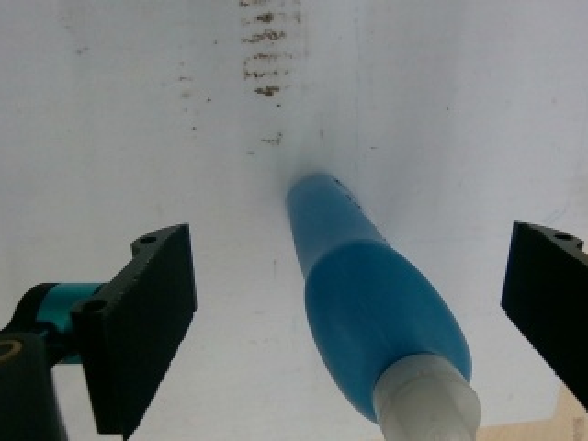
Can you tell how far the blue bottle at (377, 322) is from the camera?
13.8 centimeters

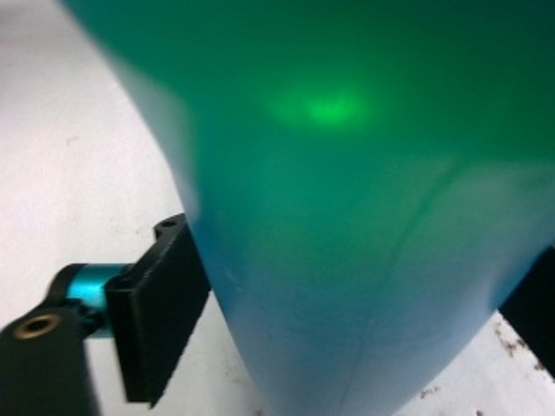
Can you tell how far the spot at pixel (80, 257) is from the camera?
18.6 centimeters

